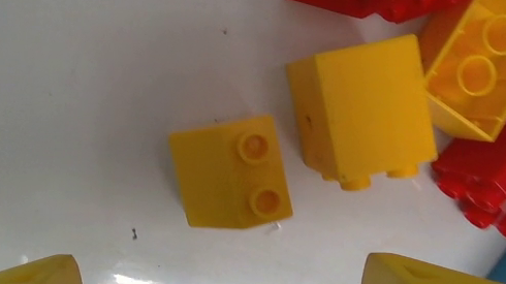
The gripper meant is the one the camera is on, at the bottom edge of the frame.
In the wrist cam, what up/down offset separates the end effector's pointing axis from the yellow sloped brick, in inches?

0.3 inches up

lateral offset of the yellow sloped brick from the gripper fingers, in inches?

0.1 inches right

I need the approach-axis distance from the fingertips to the yellow sloped brick. Give it in inches.

About 1.2 inches

